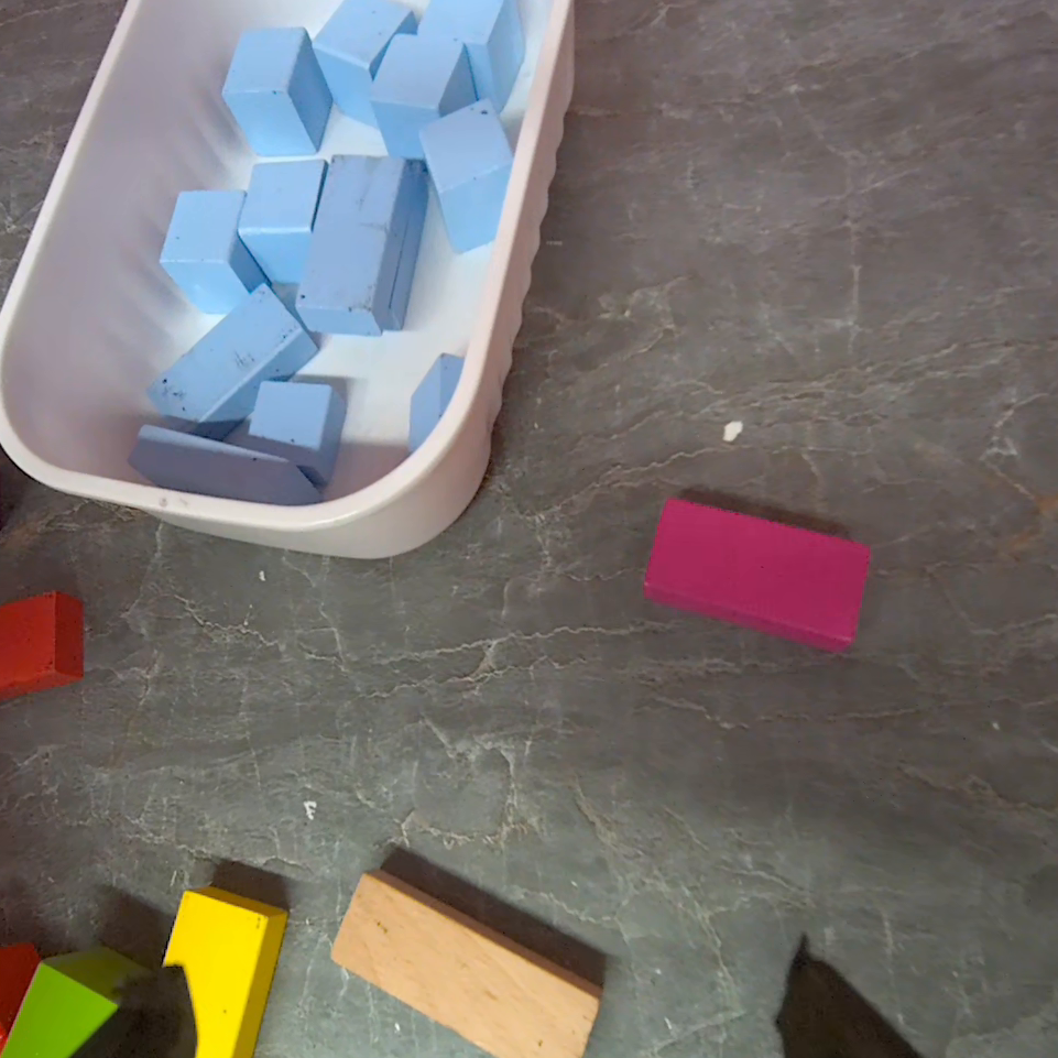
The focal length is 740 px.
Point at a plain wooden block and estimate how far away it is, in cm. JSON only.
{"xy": [459, 972], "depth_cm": 20.6}
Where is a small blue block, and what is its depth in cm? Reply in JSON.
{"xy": [275, 229], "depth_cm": 27.1}
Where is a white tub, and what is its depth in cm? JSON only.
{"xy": [91, 329], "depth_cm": 26.5}
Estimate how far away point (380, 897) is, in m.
0.216
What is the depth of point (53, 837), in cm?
25.9
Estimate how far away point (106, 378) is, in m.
0.271
